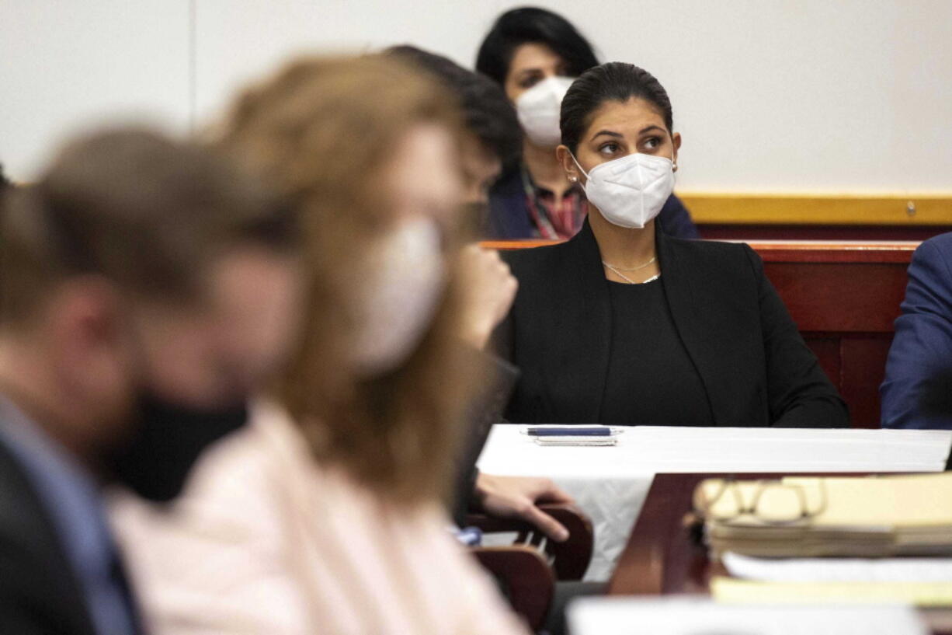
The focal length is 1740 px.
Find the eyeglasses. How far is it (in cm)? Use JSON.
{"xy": [759, 500], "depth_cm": 194.6}
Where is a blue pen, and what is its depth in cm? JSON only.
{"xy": [569, 432], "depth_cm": 272.5}
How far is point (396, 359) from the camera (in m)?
1.719
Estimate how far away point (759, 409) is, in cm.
313.0
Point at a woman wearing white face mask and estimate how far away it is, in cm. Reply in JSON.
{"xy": [649, 294], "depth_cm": 317.3}
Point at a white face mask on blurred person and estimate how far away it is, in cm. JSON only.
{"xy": [397, 295], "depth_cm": 165.1}
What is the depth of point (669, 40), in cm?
456.5
